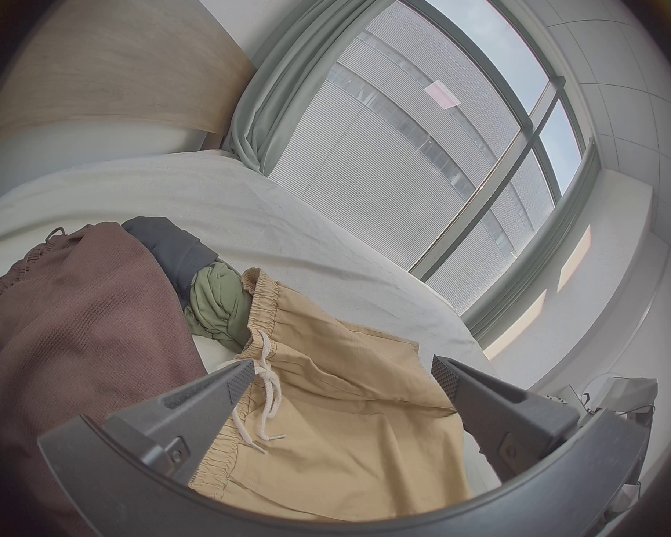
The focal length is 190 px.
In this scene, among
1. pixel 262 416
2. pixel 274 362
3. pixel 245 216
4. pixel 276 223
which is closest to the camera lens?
pixel 262 416

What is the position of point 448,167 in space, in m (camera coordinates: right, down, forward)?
(0.799, -0.712, 1.120)

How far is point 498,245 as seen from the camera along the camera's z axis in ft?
4.305

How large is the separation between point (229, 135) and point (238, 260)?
0.886 m

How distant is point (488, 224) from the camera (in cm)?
121.5

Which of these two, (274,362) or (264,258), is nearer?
(274,362)

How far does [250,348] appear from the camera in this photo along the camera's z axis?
182 millimetres

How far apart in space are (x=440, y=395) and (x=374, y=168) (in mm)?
1200

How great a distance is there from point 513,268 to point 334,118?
1.879m

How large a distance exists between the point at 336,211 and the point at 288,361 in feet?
3.723

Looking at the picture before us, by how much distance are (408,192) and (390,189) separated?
13.5cm

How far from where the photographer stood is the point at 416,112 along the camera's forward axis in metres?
0.932

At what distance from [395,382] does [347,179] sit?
3.767ft

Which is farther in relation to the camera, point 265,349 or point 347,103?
point 347,103

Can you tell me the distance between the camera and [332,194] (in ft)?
3.831

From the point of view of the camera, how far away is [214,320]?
20.5 cm

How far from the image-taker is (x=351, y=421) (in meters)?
0.221

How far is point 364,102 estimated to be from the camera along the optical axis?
0.897m

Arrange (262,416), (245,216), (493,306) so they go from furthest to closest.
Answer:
(493,306) > (245,216) > (262,416)

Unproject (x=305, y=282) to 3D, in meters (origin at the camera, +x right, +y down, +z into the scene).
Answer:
(-0.068, 0.032, 0.426)

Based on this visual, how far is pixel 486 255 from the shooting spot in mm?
1350

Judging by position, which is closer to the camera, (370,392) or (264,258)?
(370,392)

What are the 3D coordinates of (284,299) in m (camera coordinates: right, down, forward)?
(-0.062, 0.038, 0.226)
